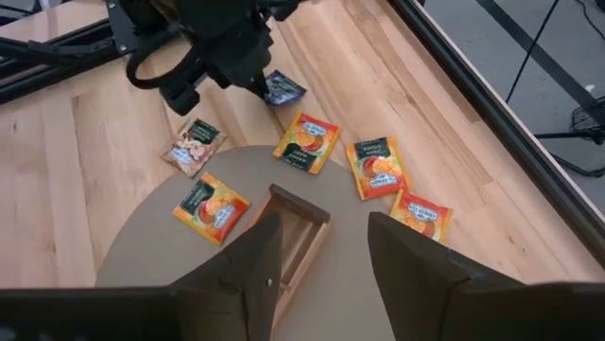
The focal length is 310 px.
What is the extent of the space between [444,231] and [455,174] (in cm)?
7.4

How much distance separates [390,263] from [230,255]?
46 mm

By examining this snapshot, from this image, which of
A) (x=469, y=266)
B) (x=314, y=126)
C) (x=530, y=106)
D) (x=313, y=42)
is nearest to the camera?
(x=469, y=266)

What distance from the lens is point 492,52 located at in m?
1.439

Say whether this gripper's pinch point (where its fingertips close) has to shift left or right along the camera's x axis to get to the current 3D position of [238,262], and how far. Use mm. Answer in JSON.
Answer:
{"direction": "left", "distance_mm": 24}

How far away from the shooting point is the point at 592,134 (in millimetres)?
1193

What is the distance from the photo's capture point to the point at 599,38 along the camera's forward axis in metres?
1.411

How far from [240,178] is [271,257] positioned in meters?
0.327

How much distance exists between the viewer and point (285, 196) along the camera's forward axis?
1.046 feet

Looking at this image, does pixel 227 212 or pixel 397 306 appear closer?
pixel 397 306

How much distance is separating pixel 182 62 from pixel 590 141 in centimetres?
157.2

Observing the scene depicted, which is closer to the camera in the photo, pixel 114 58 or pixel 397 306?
pixel 397 306

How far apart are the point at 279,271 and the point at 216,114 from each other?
381 millimetres

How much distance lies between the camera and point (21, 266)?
15.08 inches

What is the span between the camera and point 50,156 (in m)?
0.442

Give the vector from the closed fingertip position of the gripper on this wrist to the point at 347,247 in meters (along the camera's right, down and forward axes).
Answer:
(0.044, 0.068, 0.243)

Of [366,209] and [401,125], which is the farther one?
[401,125]

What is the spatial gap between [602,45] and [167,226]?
1.960 meters

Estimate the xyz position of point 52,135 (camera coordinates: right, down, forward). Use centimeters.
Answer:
(-37.2, -5.5, 45.6)

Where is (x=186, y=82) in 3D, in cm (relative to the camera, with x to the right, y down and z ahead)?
(-12.1, -9.5, 32.7)

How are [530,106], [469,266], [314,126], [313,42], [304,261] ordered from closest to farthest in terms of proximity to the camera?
[469,266] < [304,261] < [314,126] < [313,42] < [530,106]

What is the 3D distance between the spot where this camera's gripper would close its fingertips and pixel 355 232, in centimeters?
25.9

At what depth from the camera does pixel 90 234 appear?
39.0 centimetres

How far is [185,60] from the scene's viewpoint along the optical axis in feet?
1.051

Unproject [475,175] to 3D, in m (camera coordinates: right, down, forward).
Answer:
(0.213, 0.004, 0.369)

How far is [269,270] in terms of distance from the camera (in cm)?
7.8

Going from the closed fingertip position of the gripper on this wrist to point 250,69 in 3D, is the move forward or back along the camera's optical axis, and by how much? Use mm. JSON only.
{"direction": "forward", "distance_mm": 187}
